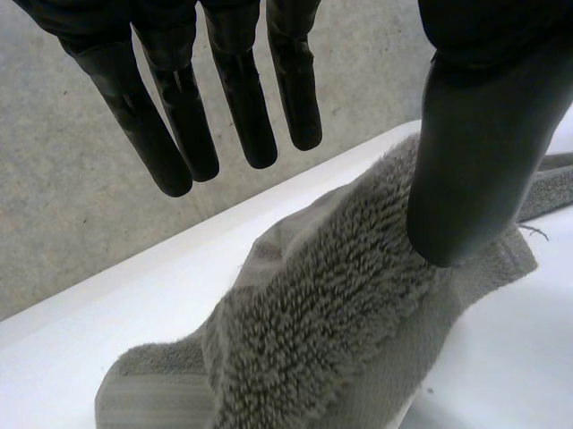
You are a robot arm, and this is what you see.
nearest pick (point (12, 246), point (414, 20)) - point (12, 246)
